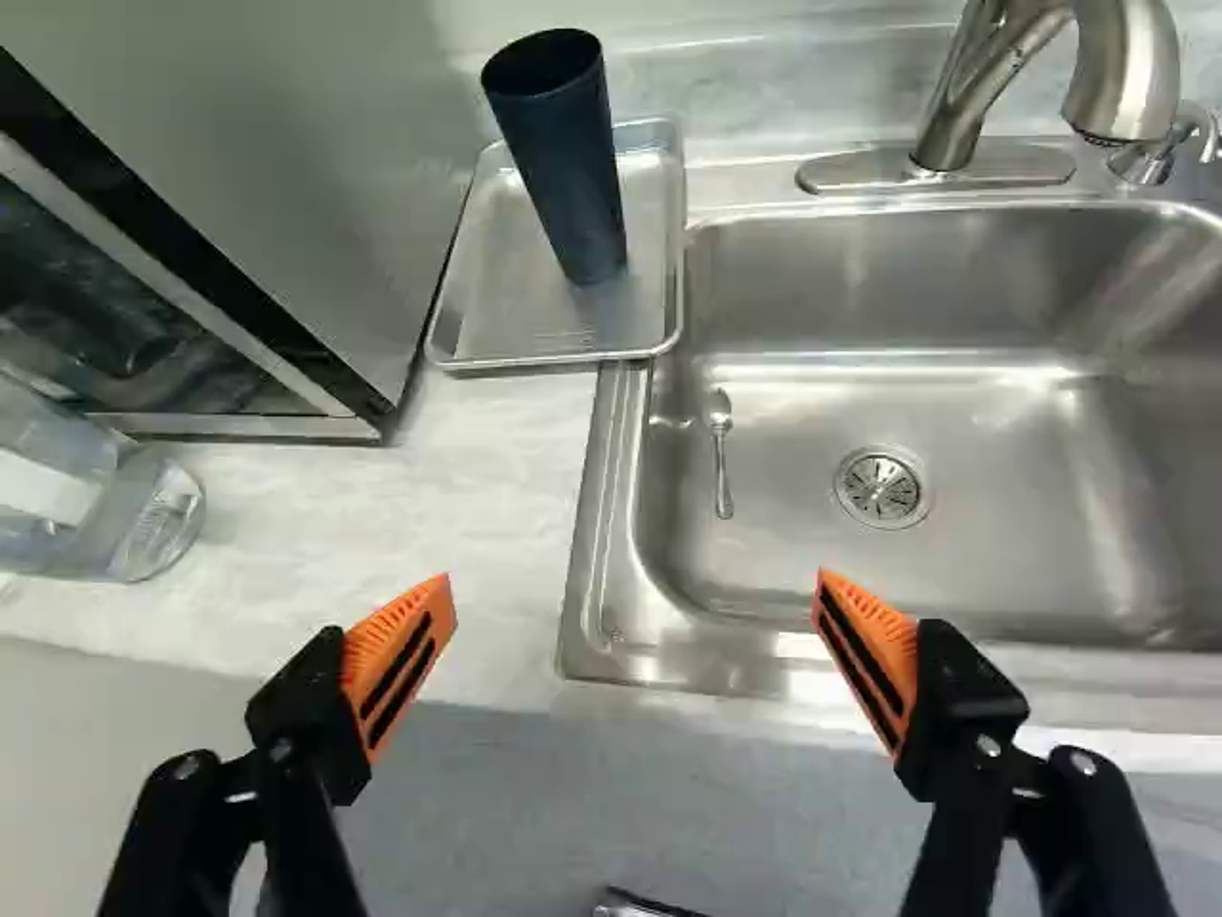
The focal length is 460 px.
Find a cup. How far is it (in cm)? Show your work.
Position in the image: (560, 172)
Endpoints: (517, 164), (615, 152)
Span in the image = sqrt((615 - 517)^2 + (164 - 152)^2) = 99 px
Physical span ≈ 7.7 cm
Depth = focal length * physical span / span in the image = 460 * 7.7 / 99 = 35.8 cm
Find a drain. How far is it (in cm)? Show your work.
Position in the image: (884, 486)
Endpoints: (835, 490), (923, 490)
Span in the image = 923 - 835 = 88 px
Physical span ≈ 10.1 cm
Depth = focal length * physical span / span in the image = 460 * 10.1 / 88 = 52.8 cm
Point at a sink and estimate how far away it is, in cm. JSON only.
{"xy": [623, 648], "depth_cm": 32.0}
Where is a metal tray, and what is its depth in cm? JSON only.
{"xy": [653, 287], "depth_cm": 42.2}
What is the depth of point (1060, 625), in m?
0.456
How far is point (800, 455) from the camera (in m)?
0.576
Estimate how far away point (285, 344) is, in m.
0.279
